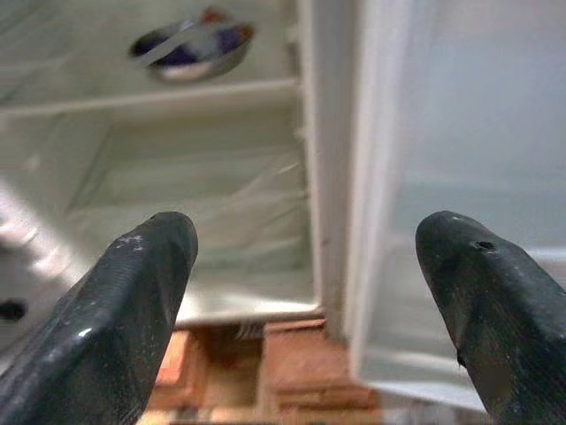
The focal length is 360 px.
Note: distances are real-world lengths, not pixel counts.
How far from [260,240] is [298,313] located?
160 millimetres

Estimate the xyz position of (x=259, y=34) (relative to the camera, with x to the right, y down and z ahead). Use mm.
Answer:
(-34, -250, 498)

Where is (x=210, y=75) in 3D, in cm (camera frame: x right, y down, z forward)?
(-8.9, -16.9, 43.8)

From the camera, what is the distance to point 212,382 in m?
0.842

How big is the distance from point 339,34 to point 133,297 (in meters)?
0.256

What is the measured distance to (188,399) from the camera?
2.487 feet

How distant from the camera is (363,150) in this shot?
0.235 meters

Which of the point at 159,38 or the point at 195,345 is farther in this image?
the point at 195,345

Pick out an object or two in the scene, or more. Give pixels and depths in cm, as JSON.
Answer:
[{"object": "dark bowl", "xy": [191, 50], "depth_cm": 44.4}]

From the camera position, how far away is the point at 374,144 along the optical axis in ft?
0.743

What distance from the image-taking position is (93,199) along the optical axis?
62.1cm

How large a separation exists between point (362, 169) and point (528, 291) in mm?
193

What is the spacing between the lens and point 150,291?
70 millimetres

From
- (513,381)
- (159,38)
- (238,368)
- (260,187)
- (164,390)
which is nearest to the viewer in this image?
(513,381)

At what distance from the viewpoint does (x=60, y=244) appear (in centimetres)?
55.5

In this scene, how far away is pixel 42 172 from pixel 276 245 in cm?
39.3

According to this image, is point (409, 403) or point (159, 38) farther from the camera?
point (409, 403)

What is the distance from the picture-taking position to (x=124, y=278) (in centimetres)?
6.4
